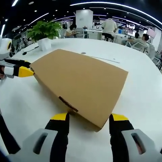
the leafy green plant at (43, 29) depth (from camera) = 449 mm
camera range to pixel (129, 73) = 313 mm
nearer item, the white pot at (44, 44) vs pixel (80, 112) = pixel (80, 112)
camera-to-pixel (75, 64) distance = 186 mm
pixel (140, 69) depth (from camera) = 351 mm
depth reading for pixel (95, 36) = 2576 mm
